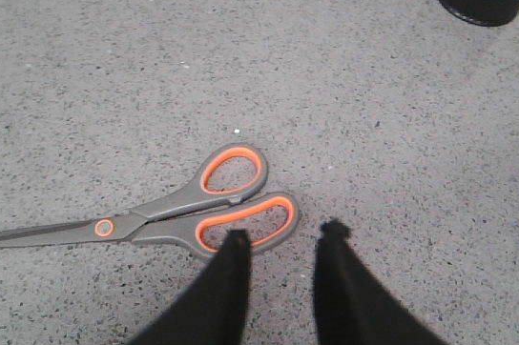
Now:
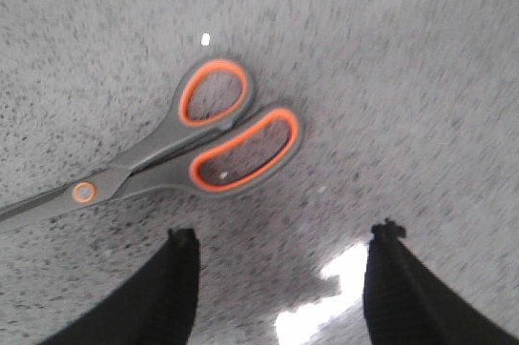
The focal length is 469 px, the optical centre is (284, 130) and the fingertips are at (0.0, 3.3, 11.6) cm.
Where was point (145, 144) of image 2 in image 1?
[165, 200]
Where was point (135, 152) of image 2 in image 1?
[156, 204]
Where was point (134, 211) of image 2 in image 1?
[138, 256]
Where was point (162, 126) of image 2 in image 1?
[184, 189]
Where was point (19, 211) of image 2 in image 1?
[46, 231]
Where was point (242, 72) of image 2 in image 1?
[259, 161]
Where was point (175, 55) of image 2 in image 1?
[209, 138]
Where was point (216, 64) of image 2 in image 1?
[240, 150]
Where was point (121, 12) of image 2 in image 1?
[177, 98]
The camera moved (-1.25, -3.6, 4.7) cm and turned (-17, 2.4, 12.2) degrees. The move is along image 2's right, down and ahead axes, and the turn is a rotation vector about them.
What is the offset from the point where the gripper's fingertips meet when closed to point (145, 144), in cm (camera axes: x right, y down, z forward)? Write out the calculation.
In image 1: (165, 200)
Lens distortion: small
Corrected for the turn = (165, 200) rotated by (17, -2.4, -12.2) degrees = (148, 87)
Disparity in y = 87 - 144 = -57 px
Pixels from centre = 87 - 130 = -43 px
Depth = (focal length × move down - pixels from centre × move ahead) / disparity = (469 × (-3.6) - (-43) × 4.7) / (-57) = (-1688.4 - (-202.1)) / (-57) = -1486.3 / (-57) = 26.1 cm
Right of the camera = (x - centre x) × depth / focal length = (145 - 284) × 26.1 / 469 = -7.7 cm
Down from the camera = (y - centre y) × depth / focal length = (144 - 130) × 26.1 / 469 = 0.8 cm
Offset = (right, down, depth) - fingertips = (-7.7, 0.8, 26.1) - (0.0, 3.3, 11.6) = (-7.7, -2.5, 14.5) cm
Between the fingers? no
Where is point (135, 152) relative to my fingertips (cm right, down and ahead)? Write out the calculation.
In image 1: (156, 204)
Lens distortion: small
Corrected for the turn = (156, 204) rotated by (17, -2.4, -12.2) degrees = (140, 93)
Disparity in y = 93 - 152 = -59 px
Pixels from centre = 93 - 130 = -37 px
Depth = (focal length × move down - pixels from centre × move ahead) / disparity = (469 × (-3.6) - (-37) × 4.7) / (-59) = (-1688.4 - (-173.9)) / (-59) = -1514.5 / (-59) = 25.7 cm
Right of the camera = (x - centre x) × depth / focal length = (135 - 284) × 25.7 / 469 = -8.2 cm
Down from the camera = (y - centre y) × depth / focal length = (152 - 130) × 25.7 / 469 = 1.2 cm
Offset = (right, down, depth) - fingertips = (-8.2, 1.2, 25.7) - (0.0, 3.3, 11.6) = (-8.2, -2.1, 14.1) cm
Between the fingers? no
